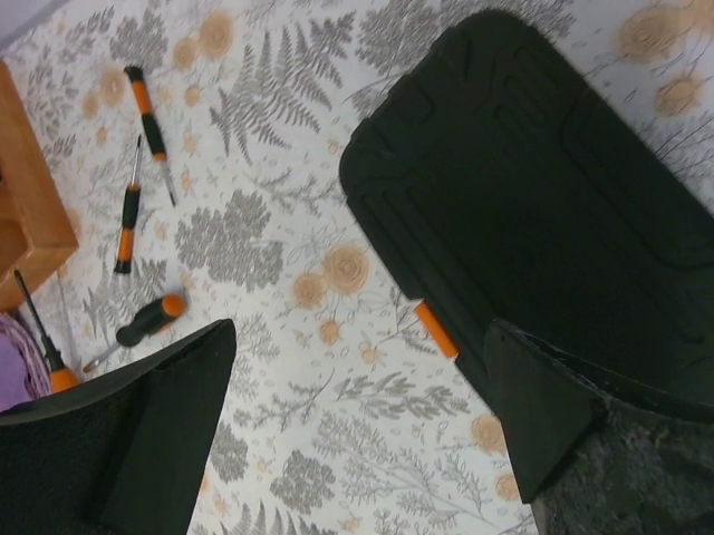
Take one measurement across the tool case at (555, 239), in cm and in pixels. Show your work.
True size ≈ 13.0 cm
Edge pixels: (451, 337), (650, 152)
Apparent size = √((650 - 451)² + (337 - 152)²) = 272 px
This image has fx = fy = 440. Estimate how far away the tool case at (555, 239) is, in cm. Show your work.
Depth = focal length × true size / apparent size = 440 × 13.0 / 272 = 21.0 cm
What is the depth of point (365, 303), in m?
0.339
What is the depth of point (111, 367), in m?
0.494
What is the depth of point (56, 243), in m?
0.478
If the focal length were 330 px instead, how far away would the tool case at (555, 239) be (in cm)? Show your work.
Depth = focal length × true size / apparent size = 330 × 13.0 / 272 = 15.8 cm
